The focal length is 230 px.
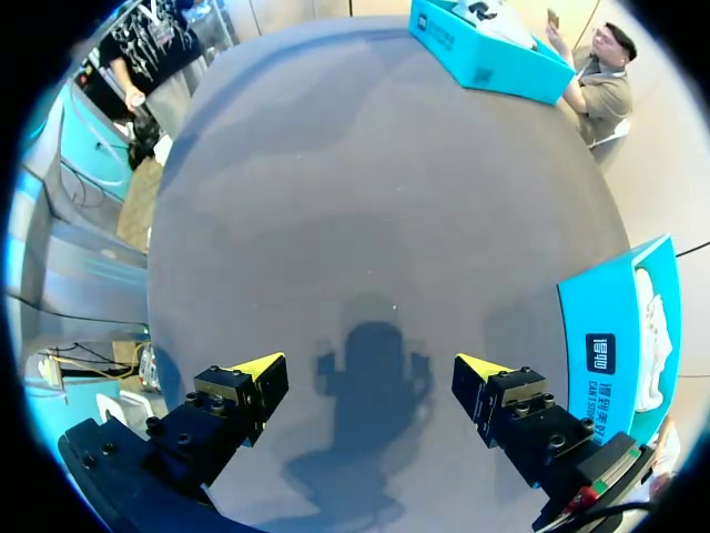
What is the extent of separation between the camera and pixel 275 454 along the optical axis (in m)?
0.222

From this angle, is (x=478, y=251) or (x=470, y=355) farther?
(x=478, y=251)

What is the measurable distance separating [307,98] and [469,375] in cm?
46.2

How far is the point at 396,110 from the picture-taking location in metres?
0.317

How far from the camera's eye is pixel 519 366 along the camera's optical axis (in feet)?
0.798

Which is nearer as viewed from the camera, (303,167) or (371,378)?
(371,378)

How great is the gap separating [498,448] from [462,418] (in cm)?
9.2

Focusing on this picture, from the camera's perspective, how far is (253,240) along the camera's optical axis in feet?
0.906

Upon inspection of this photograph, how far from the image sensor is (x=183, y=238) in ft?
0.915

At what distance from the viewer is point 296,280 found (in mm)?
266

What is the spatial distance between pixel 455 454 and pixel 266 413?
0.897ft

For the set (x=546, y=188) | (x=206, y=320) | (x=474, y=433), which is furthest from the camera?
(x=546, y=188)

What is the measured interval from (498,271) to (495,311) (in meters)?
0.051

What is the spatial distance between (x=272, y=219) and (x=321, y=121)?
183 millimetres

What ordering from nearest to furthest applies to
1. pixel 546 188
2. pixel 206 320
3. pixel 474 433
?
pixel 474 433
pixel 206 320
pixel 546 188

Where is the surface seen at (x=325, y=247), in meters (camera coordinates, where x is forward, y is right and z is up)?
(0.273, -0.054, 0.031)

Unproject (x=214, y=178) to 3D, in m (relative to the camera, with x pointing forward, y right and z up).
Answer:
(0.297, -0.256, 0.155)

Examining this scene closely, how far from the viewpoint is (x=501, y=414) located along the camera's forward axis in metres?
0.060

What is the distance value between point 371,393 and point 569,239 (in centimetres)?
37.8

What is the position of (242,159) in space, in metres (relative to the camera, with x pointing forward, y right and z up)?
(0.303, -0.206, 0.183)

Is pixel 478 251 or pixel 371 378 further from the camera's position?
pixel 478 251

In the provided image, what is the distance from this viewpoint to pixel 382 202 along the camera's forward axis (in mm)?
284

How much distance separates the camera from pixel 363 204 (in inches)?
11.15
